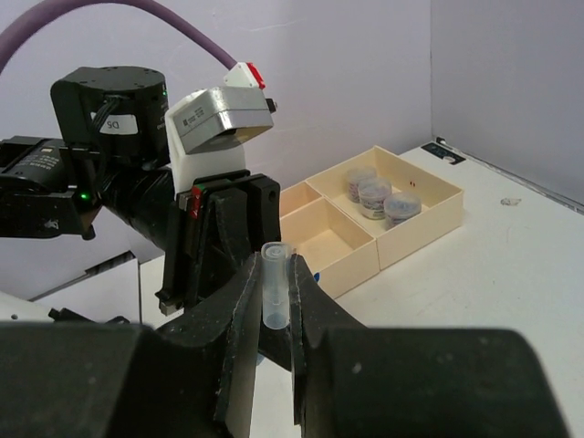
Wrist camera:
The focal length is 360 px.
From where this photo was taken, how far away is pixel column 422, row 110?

roughly 82.1 centimetres

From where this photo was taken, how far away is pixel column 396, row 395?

roughly 3.0 centimetres

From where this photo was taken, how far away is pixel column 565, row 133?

roughly 56.5 centimetres

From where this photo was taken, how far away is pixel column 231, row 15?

roughly 58.9 centimetres

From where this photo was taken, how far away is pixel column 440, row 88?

roughly 77.4 centimetres

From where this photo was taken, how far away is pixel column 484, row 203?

roughly 61.9 centimetres

